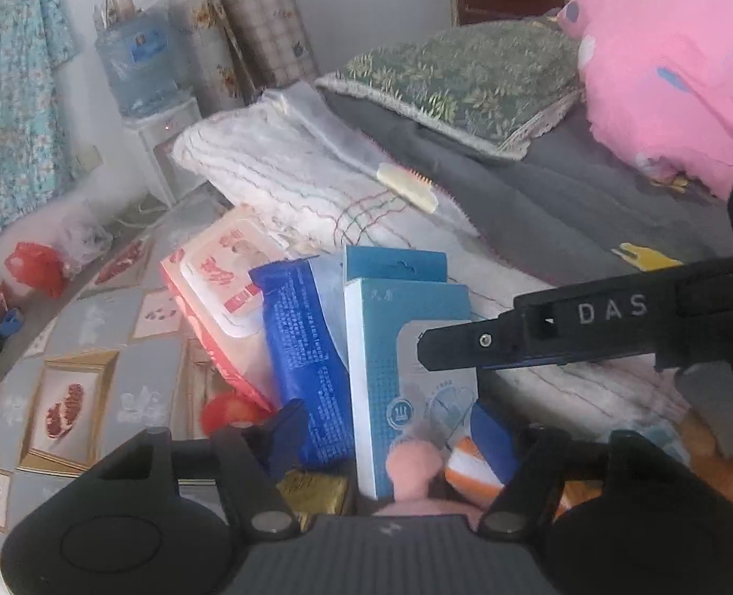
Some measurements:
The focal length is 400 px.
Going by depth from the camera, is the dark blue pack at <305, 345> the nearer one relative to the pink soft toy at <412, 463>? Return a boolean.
false
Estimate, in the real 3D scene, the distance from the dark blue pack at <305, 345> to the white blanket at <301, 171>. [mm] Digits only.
177
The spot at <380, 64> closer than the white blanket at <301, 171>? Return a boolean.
false
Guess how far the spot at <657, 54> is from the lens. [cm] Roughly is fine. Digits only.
32
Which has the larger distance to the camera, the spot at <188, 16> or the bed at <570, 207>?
spot at <188, 16>
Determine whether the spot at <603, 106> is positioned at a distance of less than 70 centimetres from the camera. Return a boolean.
true
